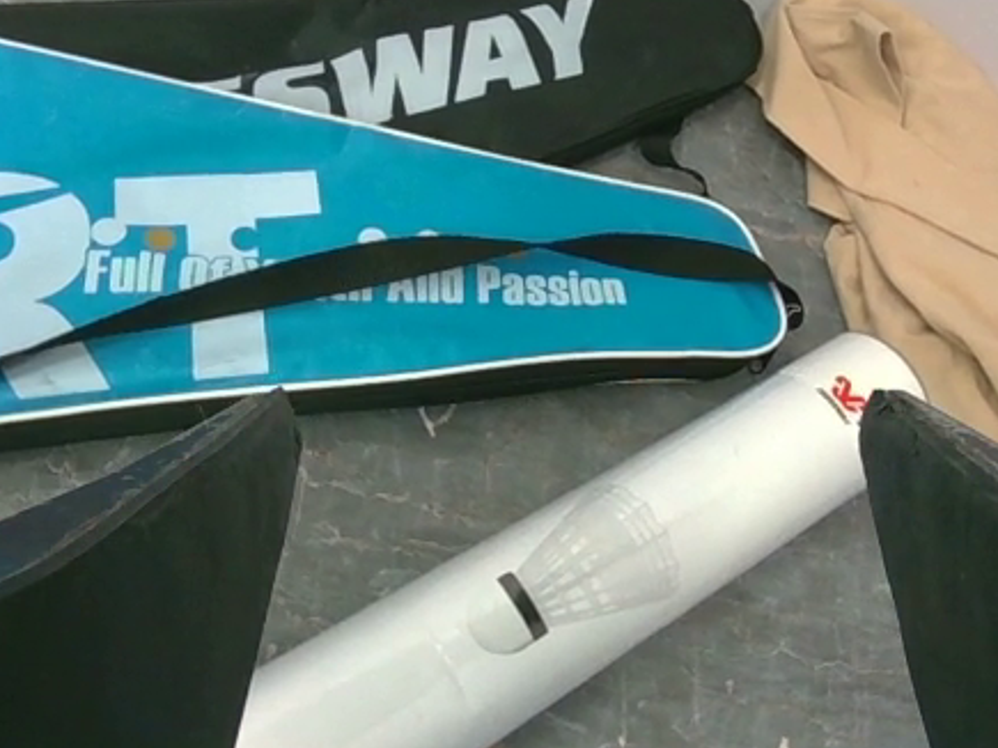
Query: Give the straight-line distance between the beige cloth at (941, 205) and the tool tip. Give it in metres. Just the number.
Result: 0.440
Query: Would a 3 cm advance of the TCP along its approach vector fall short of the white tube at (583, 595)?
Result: yep
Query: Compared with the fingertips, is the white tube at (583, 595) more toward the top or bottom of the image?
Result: bottom
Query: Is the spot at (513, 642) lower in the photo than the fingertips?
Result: yep
